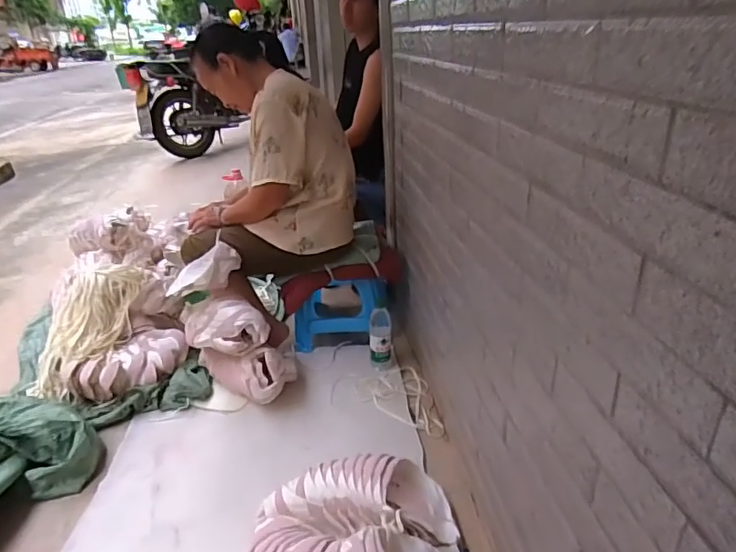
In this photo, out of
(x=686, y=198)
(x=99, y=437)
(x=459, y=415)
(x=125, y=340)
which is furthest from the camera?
(x=125, y=340)

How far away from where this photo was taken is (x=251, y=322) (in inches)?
53.70

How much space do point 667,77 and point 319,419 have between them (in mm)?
1180

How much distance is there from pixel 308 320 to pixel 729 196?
1.397m

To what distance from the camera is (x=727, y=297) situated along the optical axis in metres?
0.376

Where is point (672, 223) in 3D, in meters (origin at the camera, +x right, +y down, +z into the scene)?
(0.250, -0.043, 0.425)

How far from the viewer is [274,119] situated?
134.3cm

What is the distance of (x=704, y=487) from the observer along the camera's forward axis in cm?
41.6

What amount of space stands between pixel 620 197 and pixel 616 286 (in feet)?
0.293

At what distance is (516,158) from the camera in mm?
727

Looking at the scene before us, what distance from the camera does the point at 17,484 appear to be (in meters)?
1.212

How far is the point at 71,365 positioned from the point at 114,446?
0.298 metres

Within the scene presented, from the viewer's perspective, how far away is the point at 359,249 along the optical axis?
1.572 meters

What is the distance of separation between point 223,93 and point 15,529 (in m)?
1.196

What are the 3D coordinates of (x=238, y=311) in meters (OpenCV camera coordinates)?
(-0.345, 0.094, 1.380)

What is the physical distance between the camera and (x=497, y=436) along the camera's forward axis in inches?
36.30

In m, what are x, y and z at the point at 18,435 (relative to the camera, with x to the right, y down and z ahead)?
(-0.847, 0.387, 1.253)

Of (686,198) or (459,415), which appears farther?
(459,415)

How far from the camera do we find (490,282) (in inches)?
35.02

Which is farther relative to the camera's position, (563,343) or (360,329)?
(360,329)

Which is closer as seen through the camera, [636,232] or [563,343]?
[636,232]

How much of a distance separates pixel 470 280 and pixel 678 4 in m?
0.647

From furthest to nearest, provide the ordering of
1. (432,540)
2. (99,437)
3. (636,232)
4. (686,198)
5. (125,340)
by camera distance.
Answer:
(125,340) > (99,437) > (432,540) > (636,232) > (686,198)
